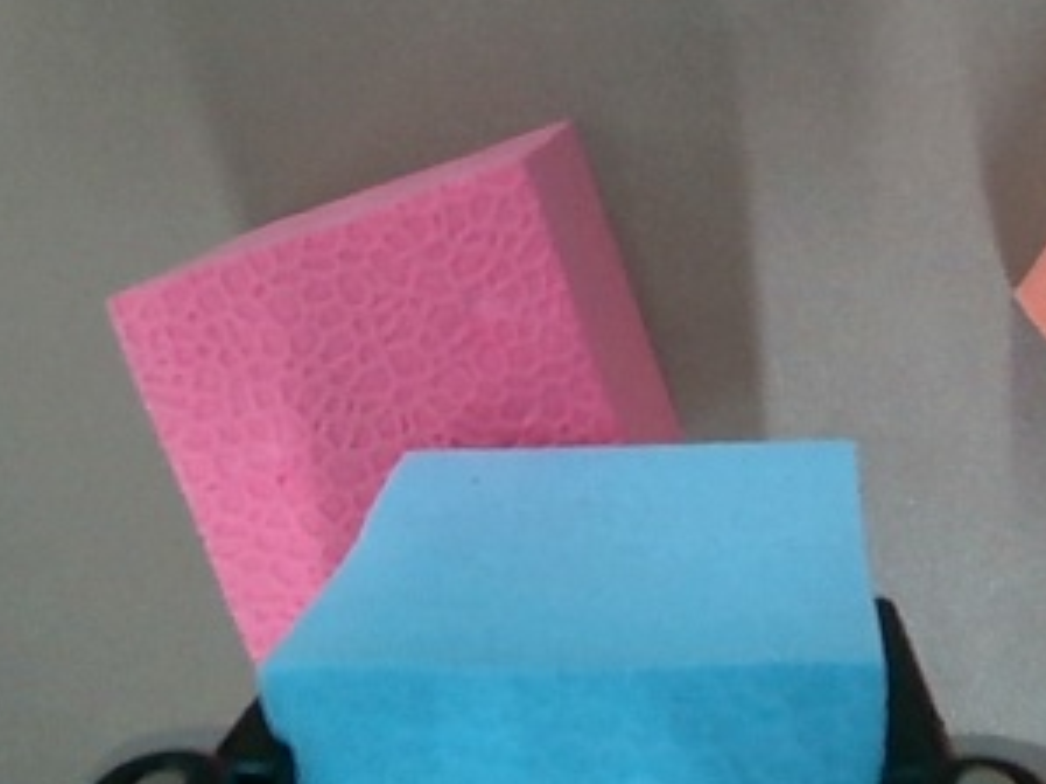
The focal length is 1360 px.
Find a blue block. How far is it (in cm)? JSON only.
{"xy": [582, 694], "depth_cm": 11.9}
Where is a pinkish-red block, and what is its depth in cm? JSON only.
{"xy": [432, 309], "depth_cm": 17.9}
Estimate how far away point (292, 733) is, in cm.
12.5
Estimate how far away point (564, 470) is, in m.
0.163
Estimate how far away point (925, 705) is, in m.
0.132
